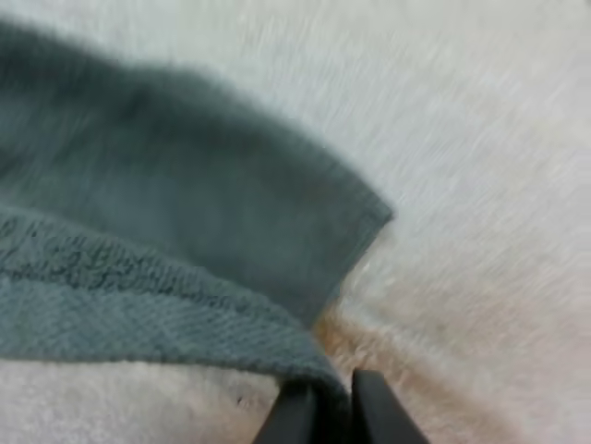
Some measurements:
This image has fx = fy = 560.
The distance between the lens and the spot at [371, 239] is 29.9cm.
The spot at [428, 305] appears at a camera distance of 33.2cm.
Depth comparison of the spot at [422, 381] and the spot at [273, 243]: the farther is the spot at [422, 381].
